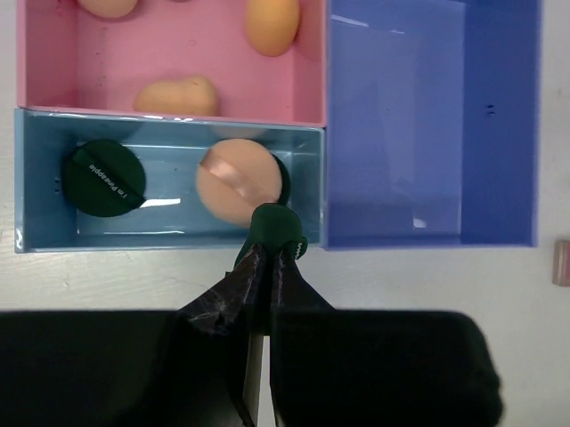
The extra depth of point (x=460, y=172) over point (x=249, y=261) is 19.8 cm.
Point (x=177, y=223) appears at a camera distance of 26.3 cm.
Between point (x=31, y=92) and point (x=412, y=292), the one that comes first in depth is point (x=31, y=92).
